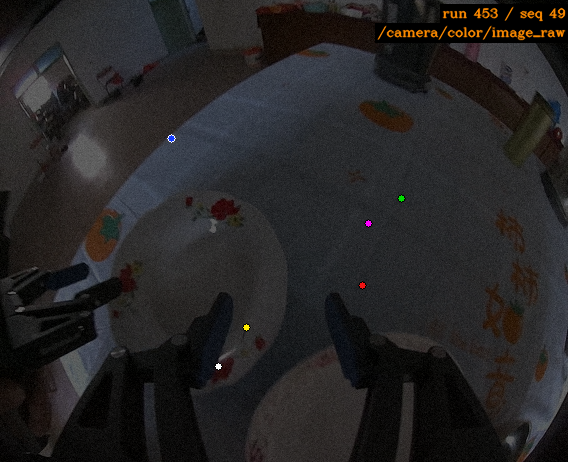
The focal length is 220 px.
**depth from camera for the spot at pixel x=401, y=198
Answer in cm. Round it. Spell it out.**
twenty centimetres

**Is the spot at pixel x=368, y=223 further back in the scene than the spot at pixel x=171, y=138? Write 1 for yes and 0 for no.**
0

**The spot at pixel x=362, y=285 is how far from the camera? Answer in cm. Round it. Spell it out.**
eighteen centimetres

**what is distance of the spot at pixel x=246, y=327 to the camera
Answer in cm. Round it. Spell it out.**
sixteen centimetres

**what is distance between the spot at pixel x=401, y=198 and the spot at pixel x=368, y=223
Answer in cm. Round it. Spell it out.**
five centimetres

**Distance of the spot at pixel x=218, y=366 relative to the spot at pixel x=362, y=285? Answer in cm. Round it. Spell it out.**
fourteen centimetres

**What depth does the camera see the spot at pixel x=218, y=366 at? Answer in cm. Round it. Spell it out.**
fourteen centimetres

